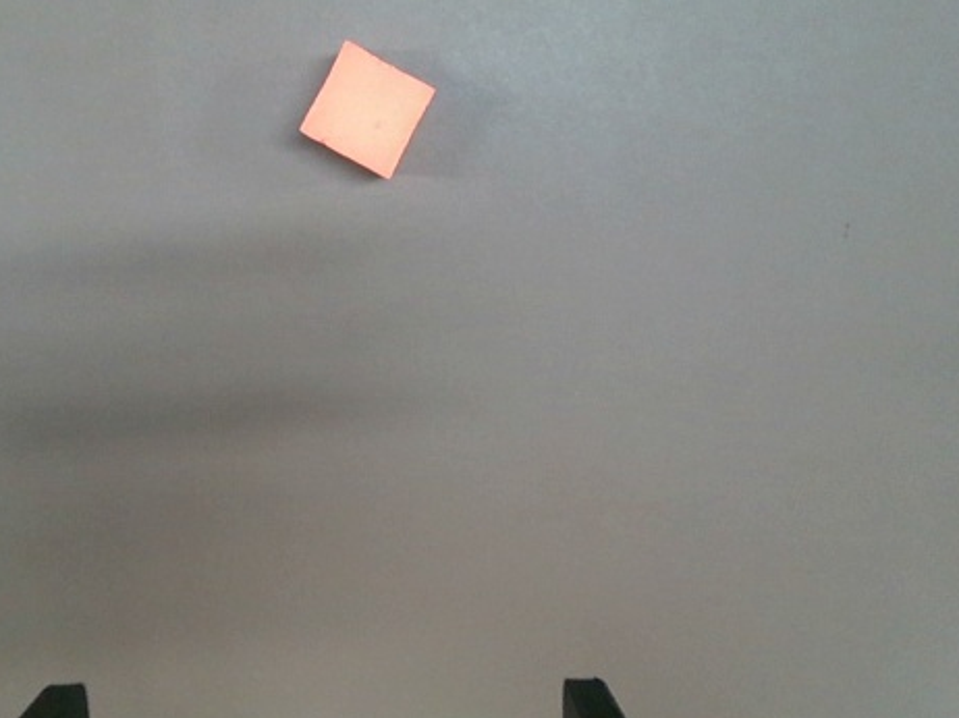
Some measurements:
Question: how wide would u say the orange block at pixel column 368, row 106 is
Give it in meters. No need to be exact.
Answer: 0.06 meters.

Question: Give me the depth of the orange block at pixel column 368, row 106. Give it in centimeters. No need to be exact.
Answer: 48 centimeters.

